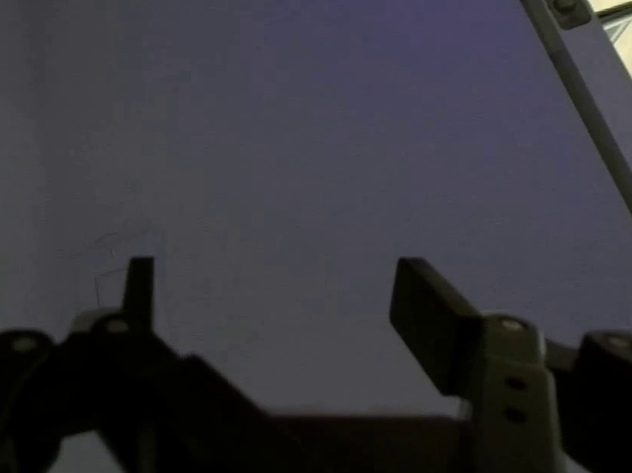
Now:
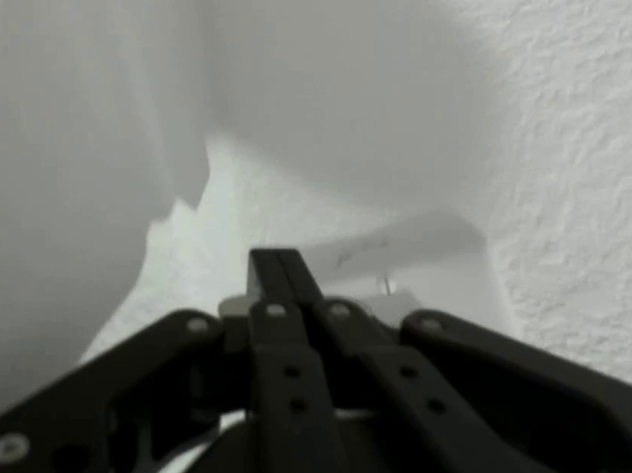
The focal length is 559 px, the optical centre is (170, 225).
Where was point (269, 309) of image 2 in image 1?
on the gripper
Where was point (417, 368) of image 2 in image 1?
on the gripper
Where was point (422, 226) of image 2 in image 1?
[129, 224]
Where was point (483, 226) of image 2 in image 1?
[152, 224]
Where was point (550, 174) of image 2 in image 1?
[175, 200]
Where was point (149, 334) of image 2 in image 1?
on the gripper
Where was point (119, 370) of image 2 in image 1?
on the gripper
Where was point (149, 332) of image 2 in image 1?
on the gripper
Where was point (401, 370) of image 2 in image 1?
on the gripper
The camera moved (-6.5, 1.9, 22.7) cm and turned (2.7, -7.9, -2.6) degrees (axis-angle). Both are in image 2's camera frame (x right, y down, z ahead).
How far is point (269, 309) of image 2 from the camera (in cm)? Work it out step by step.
Match in image 1: it moves with the camera, so can't triangulate
Estimated depth ≈ 12.7 cm
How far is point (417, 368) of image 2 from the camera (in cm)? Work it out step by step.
Match in image 1: it moves with the camera, so can't triangulate
Estimated depth ≈ 9.9 cm
